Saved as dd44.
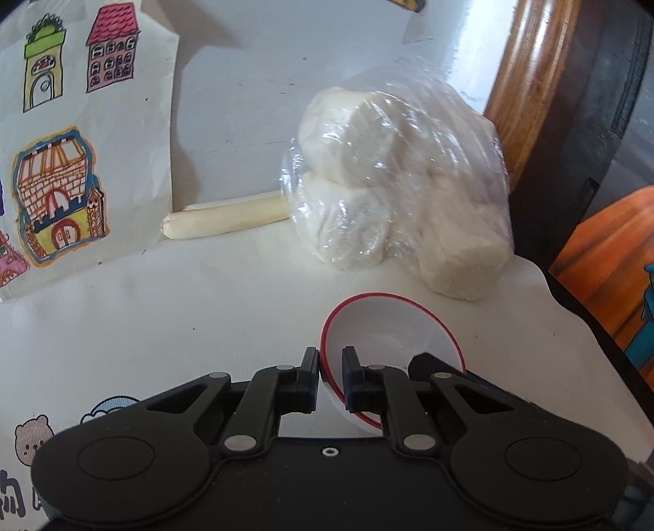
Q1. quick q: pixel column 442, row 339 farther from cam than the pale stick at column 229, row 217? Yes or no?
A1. no

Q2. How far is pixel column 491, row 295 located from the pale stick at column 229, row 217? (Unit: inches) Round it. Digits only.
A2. 10

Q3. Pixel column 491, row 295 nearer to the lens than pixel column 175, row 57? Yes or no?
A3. no

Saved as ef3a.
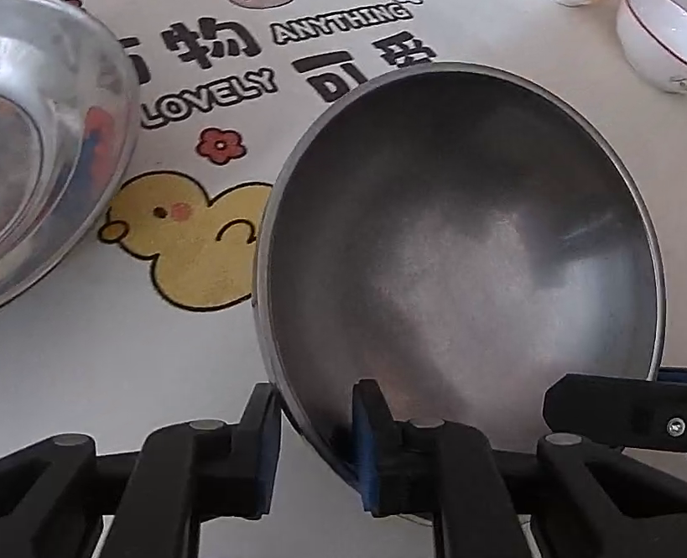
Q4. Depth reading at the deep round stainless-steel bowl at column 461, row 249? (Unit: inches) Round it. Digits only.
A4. 7

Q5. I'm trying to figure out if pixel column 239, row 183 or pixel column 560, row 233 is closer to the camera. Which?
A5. pixel column 560, row 233

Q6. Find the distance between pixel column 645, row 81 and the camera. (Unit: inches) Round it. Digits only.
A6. 15

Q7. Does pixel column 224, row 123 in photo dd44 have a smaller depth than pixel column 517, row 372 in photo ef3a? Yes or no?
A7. no

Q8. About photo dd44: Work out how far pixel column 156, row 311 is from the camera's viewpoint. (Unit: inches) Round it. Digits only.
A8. 8

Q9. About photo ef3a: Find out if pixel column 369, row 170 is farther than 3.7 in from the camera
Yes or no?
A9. yes

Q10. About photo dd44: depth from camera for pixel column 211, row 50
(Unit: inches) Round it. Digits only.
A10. 6

